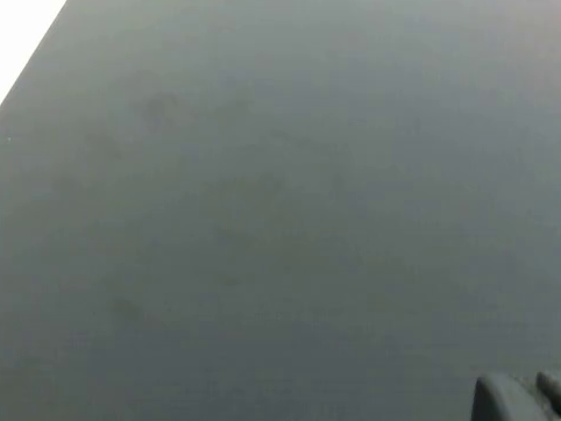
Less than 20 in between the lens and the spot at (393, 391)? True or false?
true
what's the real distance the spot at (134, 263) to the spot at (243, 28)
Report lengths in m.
approximately 0.219 m
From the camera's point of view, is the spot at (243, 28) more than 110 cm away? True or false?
false
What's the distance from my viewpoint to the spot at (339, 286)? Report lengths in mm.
approximately 239 mm
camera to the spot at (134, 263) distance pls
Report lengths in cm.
approximately 25.0 cm
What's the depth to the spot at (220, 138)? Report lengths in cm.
approximately 32.0 cm
